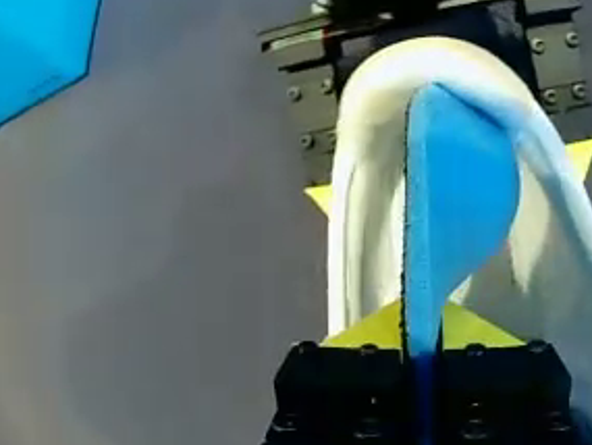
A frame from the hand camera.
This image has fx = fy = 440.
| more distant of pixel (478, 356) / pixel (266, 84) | pixel (266, 84) |
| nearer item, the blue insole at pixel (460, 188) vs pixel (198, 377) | blue insole at pixel (460, 188) |
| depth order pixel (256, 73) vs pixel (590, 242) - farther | pixel (256, 73) |
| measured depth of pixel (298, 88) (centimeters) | 17.7 |
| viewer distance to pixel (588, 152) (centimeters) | 13.5 |
